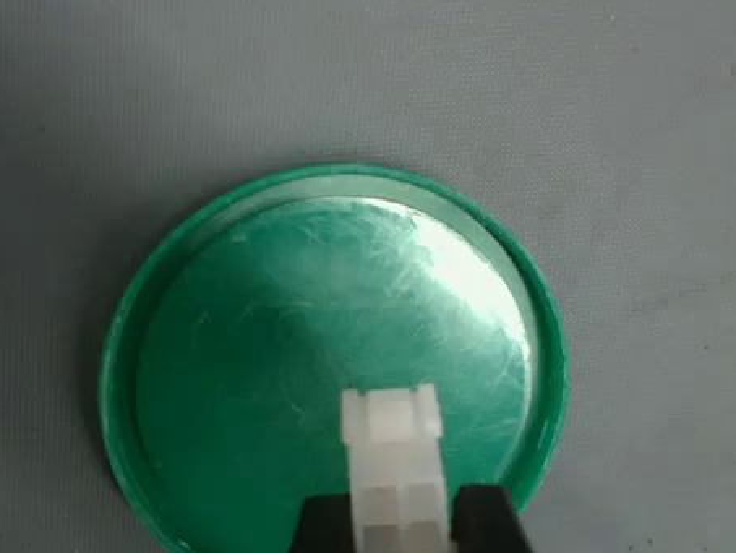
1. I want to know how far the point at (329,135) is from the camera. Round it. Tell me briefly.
17 cm, roughly.
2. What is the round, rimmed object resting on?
A grey textured surface.
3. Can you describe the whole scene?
A round green lid or shallow dish with a raised rim lies on a plain grey, finely textured surface, with a bright patch of glare on its right side. A white ridged gripper part with dark pieces on either side reaches in from the bottom edge, over the green object.
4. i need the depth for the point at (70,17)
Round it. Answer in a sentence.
The camera is 16 cm from the point at (70,17).
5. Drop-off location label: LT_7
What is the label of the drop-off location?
The drop-off location is labelled LT_7.
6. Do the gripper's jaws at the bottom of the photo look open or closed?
They look closed.
